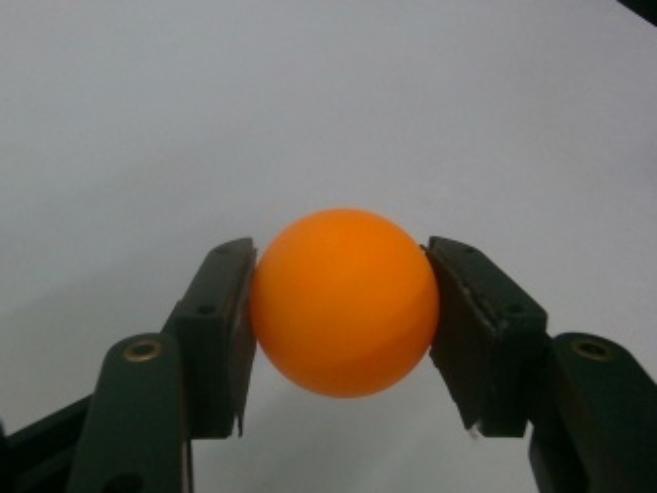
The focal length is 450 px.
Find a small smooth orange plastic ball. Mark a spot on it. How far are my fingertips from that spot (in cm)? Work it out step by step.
Where the fingertips would meet: pixel (335, 276), depth ≈ 11.4 cm
Small smooth orange plastic ball: pixel (343, 296), depth ≈ 7.9 cm
Ahead = object depth − fingertip depth = 7.9 − 11.4 = -3.5 cm
Right of the fingertips ≈ -0.1 cm
Down from the fingertips ≈ 0.1 cm
Total distance = √(ahead² + right² + down²) = √((-3.5)² + (-0.1)² + 0.1²) = 3.5 cm
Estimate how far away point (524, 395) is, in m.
0.071
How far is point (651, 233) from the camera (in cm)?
25.9
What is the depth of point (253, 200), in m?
0.213
